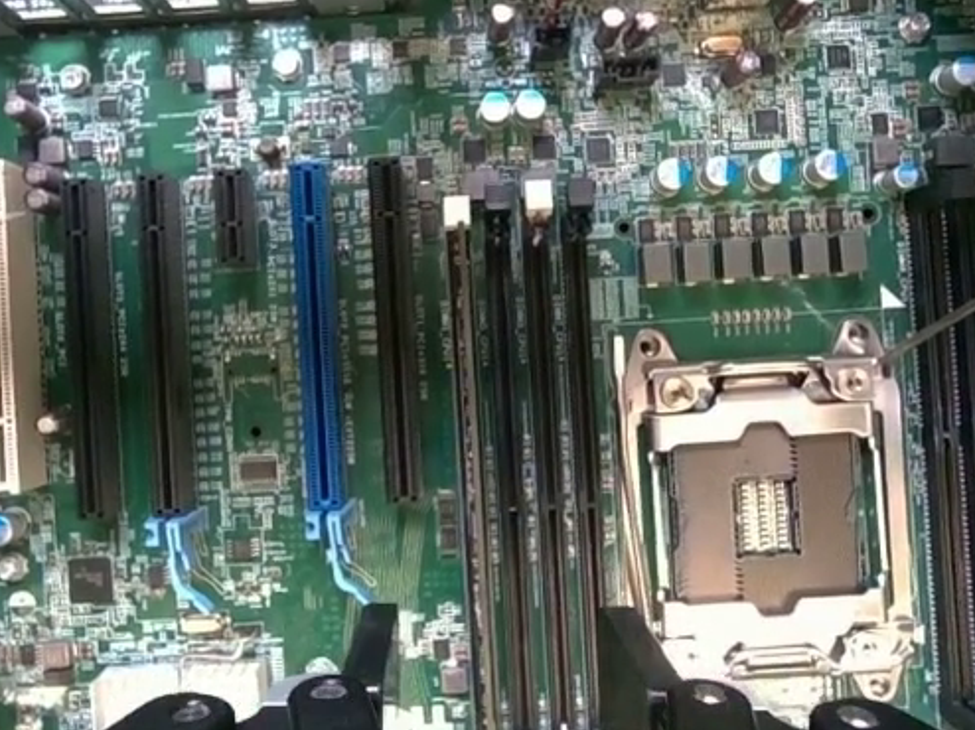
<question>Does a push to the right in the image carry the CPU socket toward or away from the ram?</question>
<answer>away from</answer>
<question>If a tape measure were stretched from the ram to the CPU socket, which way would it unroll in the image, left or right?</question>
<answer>right</answer>
